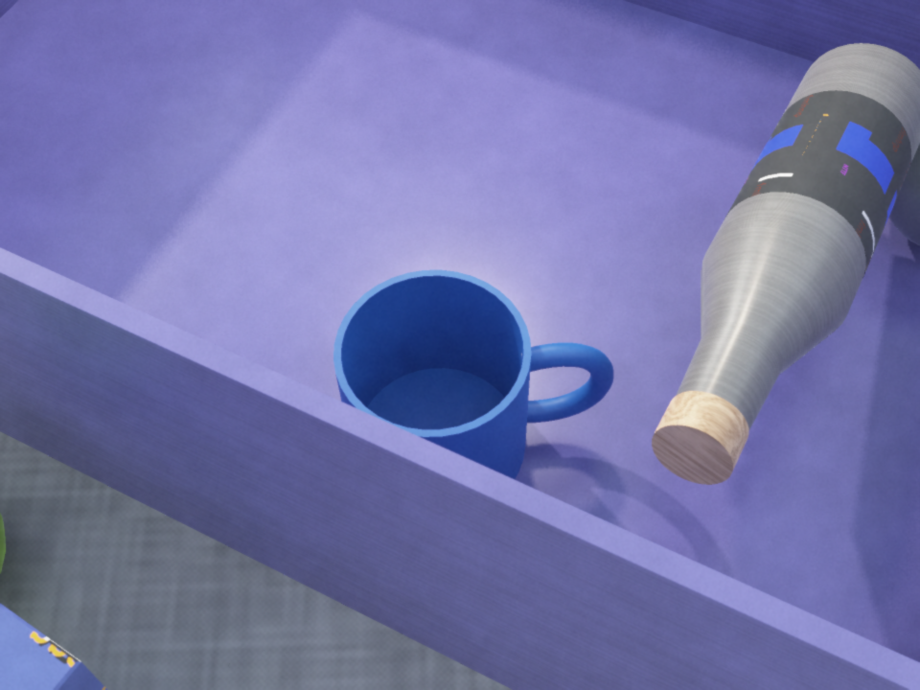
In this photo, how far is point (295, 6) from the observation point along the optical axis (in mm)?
683

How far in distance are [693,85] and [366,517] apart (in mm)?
361

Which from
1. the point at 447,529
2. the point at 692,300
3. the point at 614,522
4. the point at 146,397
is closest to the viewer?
the point at 447,529

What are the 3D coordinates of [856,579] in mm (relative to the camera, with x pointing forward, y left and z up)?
(486, -166, -98)

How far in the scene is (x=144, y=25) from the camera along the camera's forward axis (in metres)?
0.68

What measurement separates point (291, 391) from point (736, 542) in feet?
0.78

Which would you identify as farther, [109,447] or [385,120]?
[385,120]

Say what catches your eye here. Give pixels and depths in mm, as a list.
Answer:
- bottle (793, 248): 437 mm

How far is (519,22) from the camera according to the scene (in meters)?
0.67

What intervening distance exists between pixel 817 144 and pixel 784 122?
3.4 centimetres

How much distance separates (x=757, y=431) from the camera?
1.721ft

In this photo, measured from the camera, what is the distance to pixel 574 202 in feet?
1.96

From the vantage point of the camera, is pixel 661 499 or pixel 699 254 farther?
pixel 699 254

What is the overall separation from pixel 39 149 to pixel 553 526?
16.70 inches

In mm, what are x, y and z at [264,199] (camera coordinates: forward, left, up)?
(603, 102, 76)

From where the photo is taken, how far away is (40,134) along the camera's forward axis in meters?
0.63

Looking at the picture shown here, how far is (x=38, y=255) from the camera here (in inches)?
23.08

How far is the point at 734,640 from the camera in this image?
324mm
